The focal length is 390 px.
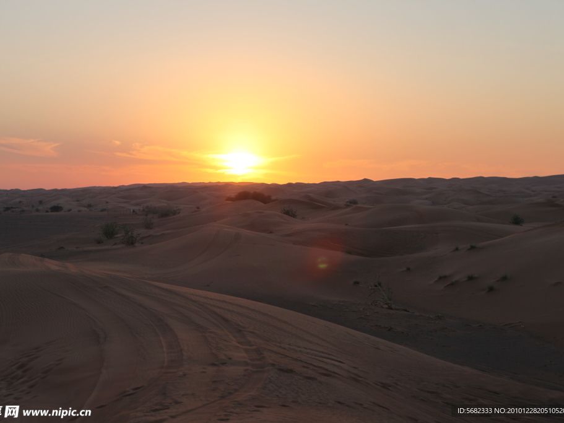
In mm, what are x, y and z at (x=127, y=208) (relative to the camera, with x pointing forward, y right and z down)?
(60087, -24042, -460)

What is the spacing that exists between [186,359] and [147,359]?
50cm

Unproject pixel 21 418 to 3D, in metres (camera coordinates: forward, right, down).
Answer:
(3.80, -2.58, 2.06)

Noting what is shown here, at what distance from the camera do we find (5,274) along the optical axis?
9595 millimetres

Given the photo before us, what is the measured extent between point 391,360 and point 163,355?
3.93 m

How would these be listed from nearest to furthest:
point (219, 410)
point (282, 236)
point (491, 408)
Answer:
1. point (219, 410)
2. point (491, 408)
3. point (282, 236)

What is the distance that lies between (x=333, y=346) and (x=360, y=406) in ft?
8.61

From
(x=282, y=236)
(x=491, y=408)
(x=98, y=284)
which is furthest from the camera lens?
(x=282, y=236)

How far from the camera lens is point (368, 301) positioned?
1265 centimetres

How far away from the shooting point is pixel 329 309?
460 inches

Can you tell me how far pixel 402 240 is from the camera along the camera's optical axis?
75.9ft

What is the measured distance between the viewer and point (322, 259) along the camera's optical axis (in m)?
17.3

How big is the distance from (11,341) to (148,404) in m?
3.67

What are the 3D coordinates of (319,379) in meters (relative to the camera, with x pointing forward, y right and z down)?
(5.01, 0.49, 2.18)

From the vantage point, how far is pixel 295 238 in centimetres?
2303

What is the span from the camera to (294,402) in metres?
4.24

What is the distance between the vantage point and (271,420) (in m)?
3.65

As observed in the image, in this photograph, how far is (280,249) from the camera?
61.5ft

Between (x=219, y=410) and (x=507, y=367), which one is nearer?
(x=219, y=410)

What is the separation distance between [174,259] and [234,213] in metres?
23.3

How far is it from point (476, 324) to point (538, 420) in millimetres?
5328

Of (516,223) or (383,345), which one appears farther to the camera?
(516,223)

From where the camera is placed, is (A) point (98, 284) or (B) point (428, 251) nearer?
(A) point (98, 284)
